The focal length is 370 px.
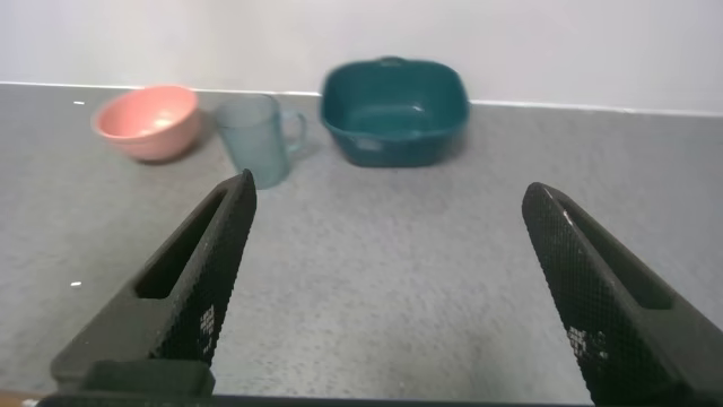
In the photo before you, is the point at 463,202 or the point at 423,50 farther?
the point at 423,50

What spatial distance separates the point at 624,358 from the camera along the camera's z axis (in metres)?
0.075

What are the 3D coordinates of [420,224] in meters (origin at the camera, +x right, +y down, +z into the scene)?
(0.079, 0.022, 0.469)

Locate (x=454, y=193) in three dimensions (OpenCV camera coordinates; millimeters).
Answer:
(131, -18, 504)

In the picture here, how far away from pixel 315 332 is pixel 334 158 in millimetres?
278

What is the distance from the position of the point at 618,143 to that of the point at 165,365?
26.75 inches

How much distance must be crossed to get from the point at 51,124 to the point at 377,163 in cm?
61.2

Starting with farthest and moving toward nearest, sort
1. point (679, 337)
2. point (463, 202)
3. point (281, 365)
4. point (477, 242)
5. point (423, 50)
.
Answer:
point (423, 50)
point (463, 202)
point (477, 242)
point (281, 365)
point (679, 337)

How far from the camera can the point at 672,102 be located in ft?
1.987

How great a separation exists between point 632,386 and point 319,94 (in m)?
0.680

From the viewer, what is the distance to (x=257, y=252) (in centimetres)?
44.7

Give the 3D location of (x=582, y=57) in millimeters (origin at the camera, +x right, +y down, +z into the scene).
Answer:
(355, -239, 578)

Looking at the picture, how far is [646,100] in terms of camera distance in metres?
0.609

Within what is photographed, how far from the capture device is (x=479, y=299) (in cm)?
39.4

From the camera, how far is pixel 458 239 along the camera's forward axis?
1.474 ft

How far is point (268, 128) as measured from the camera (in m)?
0.457

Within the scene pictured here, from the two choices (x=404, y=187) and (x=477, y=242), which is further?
(x=404, y=187)

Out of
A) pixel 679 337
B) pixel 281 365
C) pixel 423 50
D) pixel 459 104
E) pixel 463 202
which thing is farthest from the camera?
pixel 423 50

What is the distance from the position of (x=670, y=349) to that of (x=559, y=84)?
65.6 cm

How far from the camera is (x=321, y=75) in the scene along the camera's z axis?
2.183 feet

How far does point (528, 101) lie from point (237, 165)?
1.642 ft

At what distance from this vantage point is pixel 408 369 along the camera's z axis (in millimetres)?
346

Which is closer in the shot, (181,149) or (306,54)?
(181,149)
